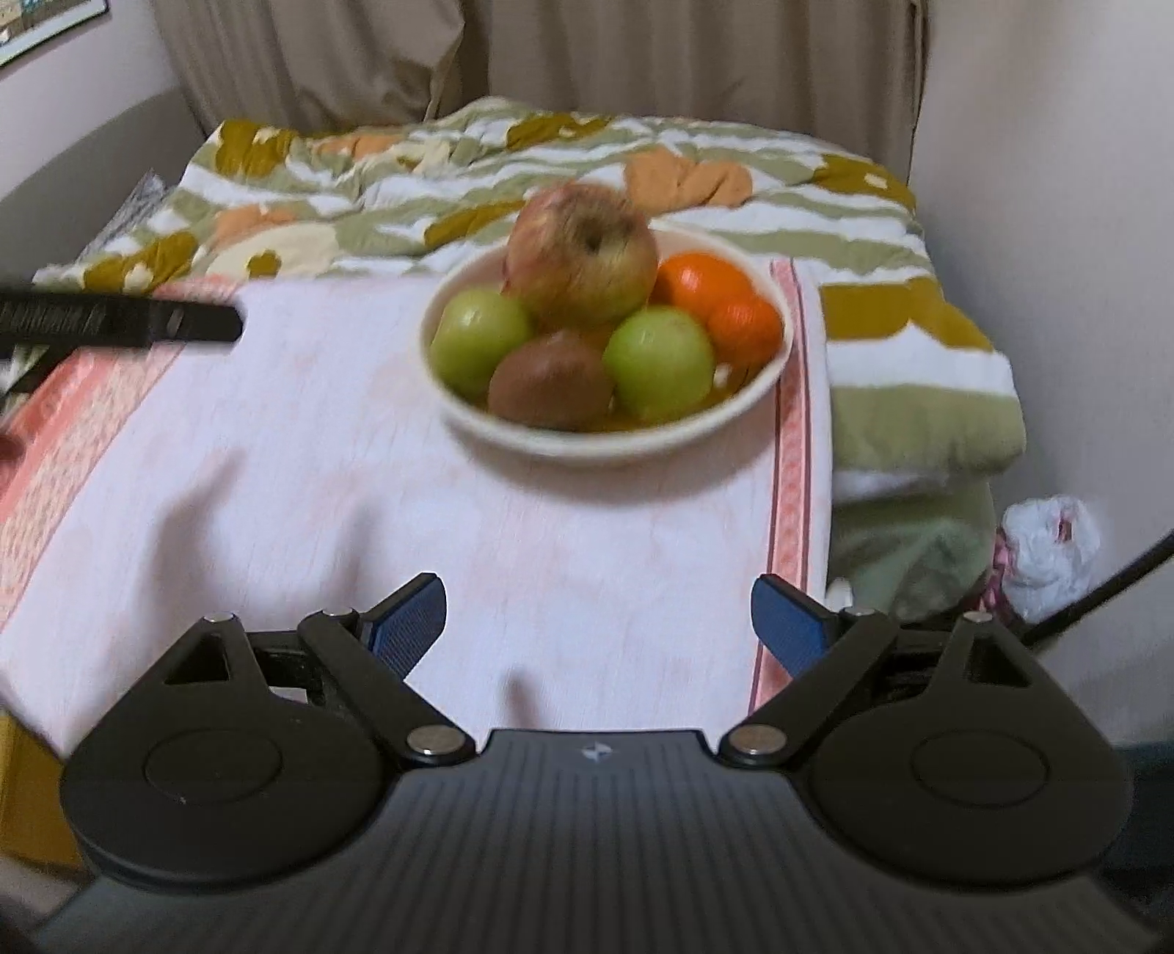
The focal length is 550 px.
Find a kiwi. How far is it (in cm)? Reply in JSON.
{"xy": [551, 390], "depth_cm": 21.4}
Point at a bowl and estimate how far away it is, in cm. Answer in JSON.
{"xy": [693, 428], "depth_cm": 22.0}
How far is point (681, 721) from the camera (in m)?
0.18
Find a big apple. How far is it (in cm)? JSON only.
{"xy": [580, 254], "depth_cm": 22.6}
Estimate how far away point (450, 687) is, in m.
0.19
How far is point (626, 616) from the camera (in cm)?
20.5
